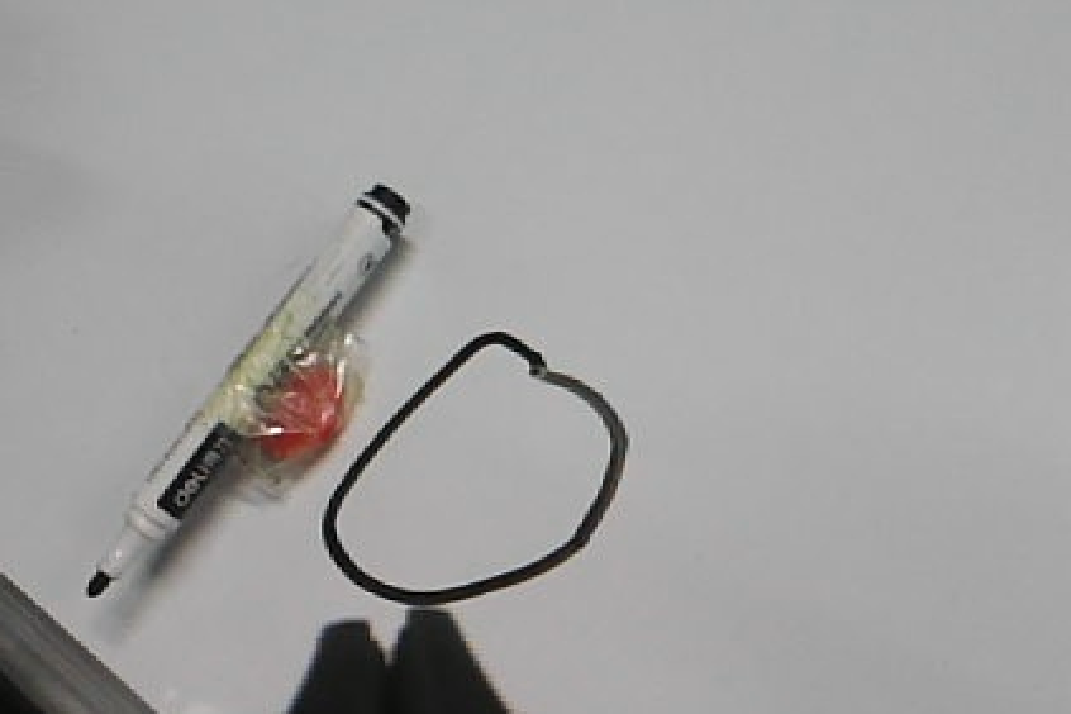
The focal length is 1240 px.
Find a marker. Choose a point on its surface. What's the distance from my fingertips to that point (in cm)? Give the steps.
Where the fingertips would meet: at (402, 707), depth ~ 11.7 cm
Marker: at (370, 231), depth ~ 35.0 cm
Forward = object depth - fingertip depth = 35.0 - 11.7 = 23.3 cm
Right of the fingertips ~ -0.8 cm
Down from the fingertips ~ -7.1 cm
Distance = sqrt(forward**2 + right**2 + down**2) = sqrt(23.3**2 + (-0.8)**2 + (-7.1)**2) = 24.4 cm
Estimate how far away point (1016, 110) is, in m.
0.303
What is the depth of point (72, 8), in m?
0.495
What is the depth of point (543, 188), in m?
0.356
